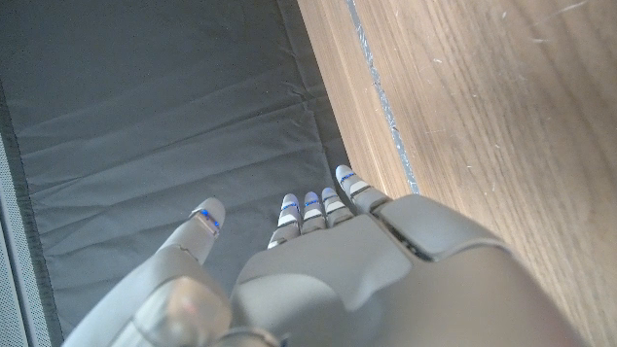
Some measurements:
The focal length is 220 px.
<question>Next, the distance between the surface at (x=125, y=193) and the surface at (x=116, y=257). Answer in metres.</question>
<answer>approximately 0.147 meters</answer>
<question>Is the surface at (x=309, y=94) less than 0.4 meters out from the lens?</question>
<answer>no</answer>
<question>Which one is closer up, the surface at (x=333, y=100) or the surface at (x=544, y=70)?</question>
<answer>the surface at (x=544, y=70)</answer>
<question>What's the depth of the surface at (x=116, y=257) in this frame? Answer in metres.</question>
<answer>approximately 0.532 meters</answer>
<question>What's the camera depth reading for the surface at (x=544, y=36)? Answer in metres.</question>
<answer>approximately 0.112 meters</answer>
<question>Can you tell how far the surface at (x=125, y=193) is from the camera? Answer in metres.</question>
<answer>approximately 0.538 meters</answer>
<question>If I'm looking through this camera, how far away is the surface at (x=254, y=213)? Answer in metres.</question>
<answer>approximately 0.548 meters</answer>
